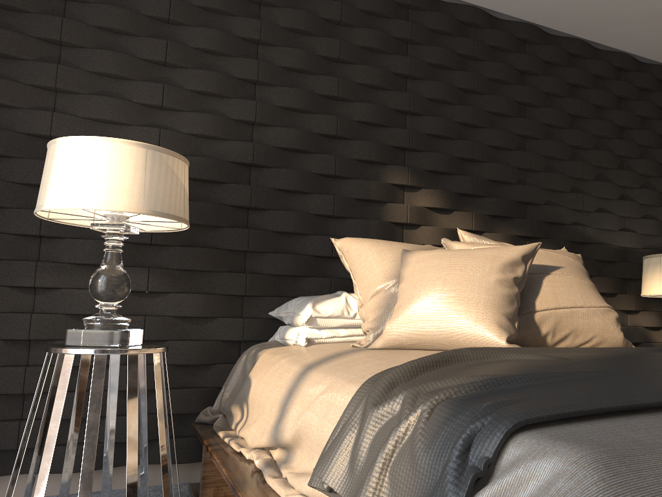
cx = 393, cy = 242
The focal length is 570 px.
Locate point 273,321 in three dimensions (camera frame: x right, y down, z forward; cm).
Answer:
(-55, 36, 259)

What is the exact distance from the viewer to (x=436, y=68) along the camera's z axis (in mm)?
3132

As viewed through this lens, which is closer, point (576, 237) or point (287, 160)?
point (287, 160)

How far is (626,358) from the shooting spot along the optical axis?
143 centimetres

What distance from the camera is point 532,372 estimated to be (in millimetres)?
1148

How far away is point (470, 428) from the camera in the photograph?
865 millimetres

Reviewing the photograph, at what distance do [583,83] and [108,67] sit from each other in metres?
2.68

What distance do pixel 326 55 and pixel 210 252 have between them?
1132mm

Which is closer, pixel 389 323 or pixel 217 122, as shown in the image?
pixel 389 323

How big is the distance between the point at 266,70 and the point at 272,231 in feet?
2.50

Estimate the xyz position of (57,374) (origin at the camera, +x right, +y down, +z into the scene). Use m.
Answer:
(-1.11, 0.43, 1.87)

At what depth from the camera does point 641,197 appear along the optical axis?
3711mm

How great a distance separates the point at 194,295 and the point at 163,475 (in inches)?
33.4

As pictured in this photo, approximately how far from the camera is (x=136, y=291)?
2.37 metres

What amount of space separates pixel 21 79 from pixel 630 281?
341 centimetres

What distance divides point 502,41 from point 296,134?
4.65ft

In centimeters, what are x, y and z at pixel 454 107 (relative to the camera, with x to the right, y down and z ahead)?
(34, -75, 315)

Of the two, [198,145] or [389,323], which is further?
[198,145]

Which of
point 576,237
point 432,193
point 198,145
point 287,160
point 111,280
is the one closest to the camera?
point 111,280

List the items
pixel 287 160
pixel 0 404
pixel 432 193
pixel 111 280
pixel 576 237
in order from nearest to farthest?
pixel 111 280, pixel 0 404, pixel 287 160, pixel 432 193, pixel 576 237

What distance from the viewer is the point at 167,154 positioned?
1.83 metres

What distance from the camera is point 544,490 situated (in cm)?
71

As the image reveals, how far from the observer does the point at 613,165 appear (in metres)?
3.62
